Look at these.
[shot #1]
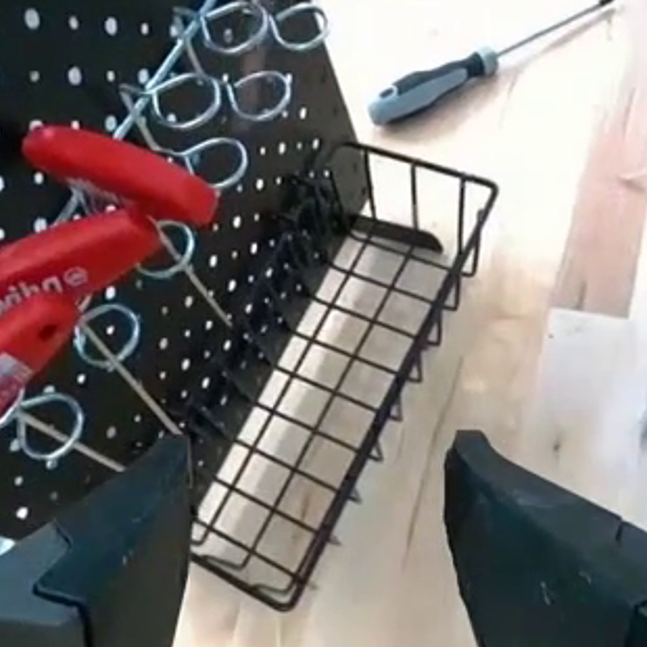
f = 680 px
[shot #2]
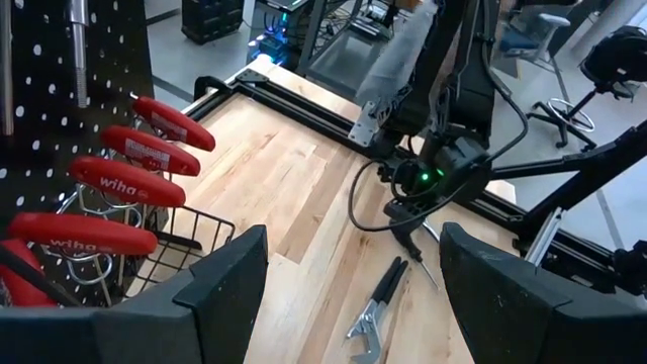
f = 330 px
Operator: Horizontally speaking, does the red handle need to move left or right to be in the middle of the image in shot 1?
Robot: Right.
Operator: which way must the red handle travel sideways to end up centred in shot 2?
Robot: Right.
